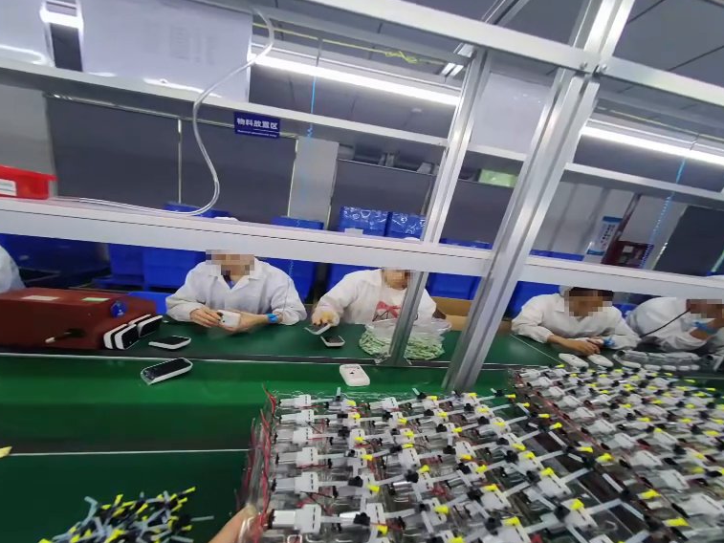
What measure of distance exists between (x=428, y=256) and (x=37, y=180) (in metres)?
0.744

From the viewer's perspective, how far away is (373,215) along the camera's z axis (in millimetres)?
3479

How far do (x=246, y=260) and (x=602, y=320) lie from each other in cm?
188.2

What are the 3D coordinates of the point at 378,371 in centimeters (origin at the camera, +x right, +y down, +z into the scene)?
(5.4, 41.3, 90.1)

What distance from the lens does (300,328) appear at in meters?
1.172

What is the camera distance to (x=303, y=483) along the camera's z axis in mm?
243

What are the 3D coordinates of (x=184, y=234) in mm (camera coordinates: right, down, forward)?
(-262, -71, 460)

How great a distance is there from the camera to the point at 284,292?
48.05 inches

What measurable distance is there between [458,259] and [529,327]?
1.188 m

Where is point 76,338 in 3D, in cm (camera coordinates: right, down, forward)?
(-73.2, 22.9, 76.3)

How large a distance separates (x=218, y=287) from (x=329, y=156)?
4108mm

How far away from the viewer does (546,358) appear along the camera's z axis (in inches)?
48.59

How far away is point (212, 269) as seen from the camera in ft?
3.953

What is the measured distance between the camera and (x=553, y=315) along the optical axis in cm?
157.6

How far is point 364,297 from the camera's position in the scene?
124.3cm

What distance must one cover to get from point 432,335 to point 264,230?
2.682 ft

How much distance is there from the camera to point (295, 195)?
184.29 inches
